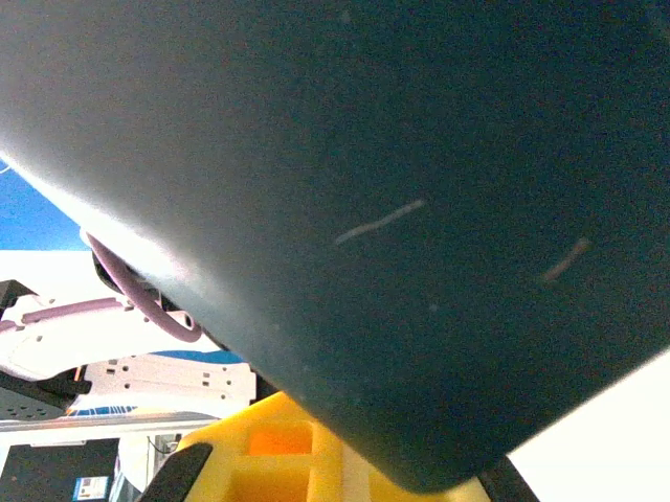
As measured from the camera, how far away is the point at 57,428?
825mm

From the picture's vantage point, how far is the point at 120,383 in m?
0.430

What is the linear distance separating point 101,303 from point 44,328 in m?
0.050

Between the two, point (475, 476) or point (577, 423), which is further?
point (577, 423)

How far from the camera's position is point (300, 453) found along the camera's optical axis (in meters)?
0.067

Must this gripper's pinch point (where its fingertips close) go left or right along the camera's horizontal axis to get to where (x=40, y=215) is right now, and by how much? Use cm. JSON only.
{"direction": "left", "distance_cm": 54.9}

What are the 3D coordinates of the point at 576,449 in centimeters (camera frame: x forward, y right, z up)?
(17.4, 10.5, -8.6)

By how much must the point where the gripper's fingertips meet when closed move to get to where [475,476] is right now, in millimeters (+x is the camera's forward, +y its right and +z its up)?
(-39, 18, 4)

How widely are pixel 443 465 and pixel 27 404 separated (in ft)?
1.475

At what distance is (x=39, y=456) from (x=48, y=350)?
758 millimetres

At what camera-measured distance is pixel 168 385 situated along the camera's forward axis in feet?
1.519

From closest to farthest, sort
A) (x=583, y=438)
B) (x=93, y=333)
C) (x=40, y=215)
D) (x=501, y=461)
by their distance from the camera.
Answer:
(x=501, y=461) < (x=583, y=438) < (x=93, y=333) < (x=40, y=215)

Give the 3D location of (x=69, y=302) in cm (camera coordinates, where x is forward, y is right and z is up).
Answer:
(34.2, -22.0, -4.5)

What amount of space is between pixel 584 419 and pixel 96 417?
0.925 metres

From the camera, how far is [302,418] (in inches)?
2.84

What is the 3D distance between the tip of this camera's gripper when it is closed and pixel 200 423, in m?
0.843

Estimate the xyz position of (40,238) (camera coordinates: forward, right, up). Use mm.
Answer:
(761, -546, 19)

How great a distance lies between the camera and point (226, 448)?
63 mm

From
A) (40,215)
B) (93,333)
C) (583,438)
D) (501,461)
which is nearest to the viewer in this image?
(501,461)

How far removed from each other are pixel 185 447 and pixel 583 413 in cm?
17.2

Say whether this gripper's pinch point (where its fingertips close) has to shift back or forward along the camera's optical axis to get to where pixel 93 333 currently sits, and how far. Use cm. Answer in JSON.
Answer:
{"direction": "forward", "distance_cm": 23.5}

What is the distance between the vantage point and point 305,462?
0.059m

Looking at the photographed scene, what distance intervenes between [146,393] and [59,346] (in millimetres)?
141

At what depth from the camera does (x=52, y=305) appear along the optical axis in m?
0.344

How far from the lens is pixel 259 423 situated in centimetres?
7.1

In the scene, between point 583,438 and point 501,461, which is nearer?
point 501,461

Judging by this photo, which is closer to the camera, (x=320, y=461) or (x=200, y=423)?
(x=320, y=461)
